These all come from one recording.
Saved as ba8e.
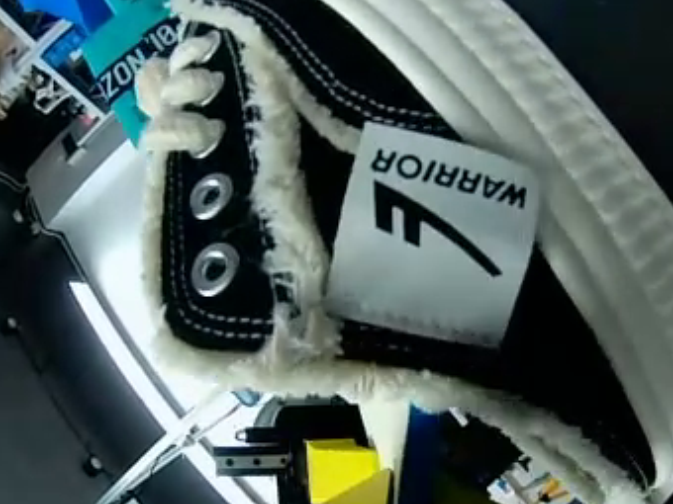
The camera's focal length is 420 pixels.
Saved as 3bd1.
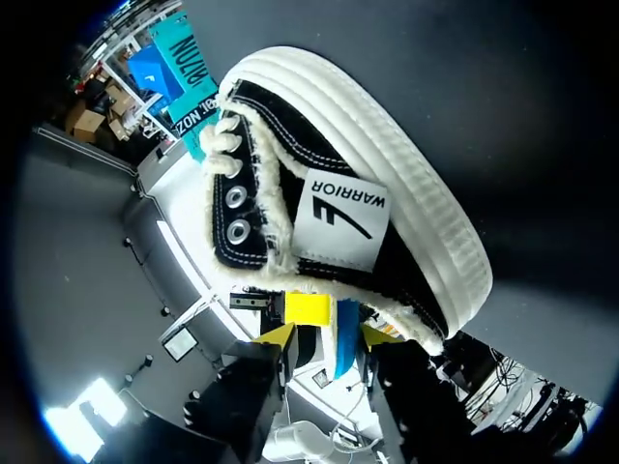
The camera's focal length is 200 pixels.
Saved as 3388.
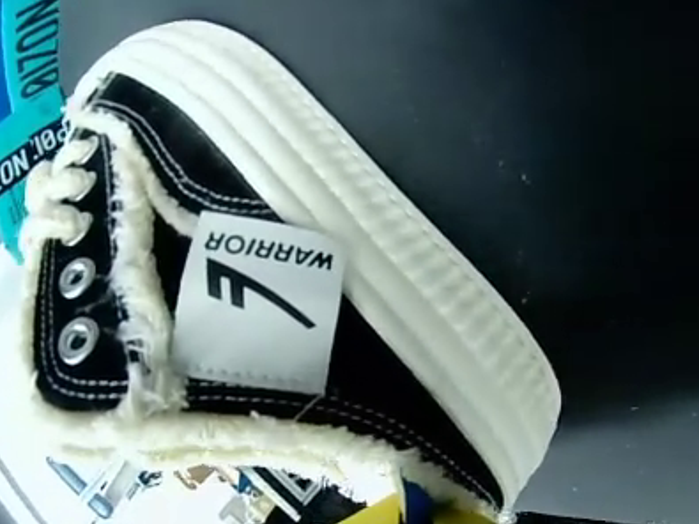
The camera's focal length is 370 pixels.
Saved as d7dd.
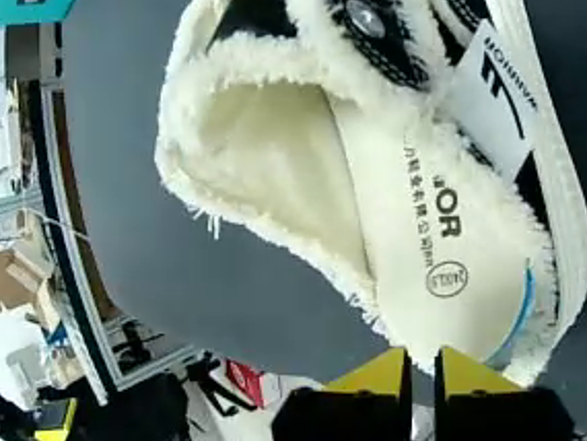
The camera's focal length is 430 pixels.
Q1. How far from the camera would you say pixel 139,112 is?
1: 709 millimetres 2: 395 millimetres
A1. 2

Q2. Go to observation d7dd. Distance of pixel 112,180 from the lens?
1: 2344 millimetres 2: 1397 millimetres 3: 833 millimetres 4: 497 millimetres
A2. 4

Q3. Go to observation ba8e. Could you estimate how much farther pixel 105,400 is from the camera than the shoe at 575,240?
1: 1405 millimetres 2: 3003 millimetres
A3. 2

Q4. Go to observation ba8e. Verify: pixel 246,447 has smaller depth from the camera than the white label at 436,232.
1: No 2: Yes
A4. 1

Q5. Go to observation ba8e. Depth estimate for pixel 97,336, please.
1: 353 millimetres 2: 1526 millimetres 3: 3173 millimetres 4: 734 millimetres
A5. 3

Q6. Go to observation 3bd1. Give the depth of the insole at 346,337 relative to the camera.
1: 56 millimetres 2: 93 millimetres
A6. 2

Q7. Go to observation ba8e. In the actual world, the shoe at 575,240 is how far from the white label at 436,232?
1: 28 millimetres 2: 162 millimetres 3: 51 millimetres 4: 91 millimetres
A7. 1

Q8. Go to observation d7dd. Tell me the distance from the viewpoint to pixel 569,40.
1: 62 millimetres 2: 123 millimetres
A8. 2

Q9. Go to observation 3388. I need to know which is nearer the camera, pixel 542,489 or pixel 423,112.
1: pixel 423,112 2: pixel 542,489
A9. 1

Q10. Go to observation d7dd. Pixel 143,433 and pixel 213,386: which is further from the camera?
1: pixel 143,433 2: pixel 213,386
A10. 2

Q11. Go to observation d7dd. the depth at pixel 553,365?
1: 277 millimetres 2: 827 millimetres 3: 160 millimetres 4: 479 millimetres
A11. 3

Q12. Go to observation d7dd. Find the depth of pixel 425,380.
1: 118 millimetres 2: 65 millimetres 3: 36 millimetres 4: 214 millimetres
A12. 4

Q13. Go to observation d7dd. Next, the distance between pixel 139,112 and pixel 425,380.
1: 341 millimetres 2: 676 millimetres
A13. 1

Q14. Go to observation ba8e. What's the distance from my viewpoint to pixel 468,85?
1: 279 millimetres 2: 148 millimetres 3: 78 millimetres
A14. 3

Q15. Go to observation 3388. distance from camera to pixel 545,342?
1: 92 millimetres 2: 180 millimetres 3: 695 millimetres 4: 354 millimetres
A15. 1

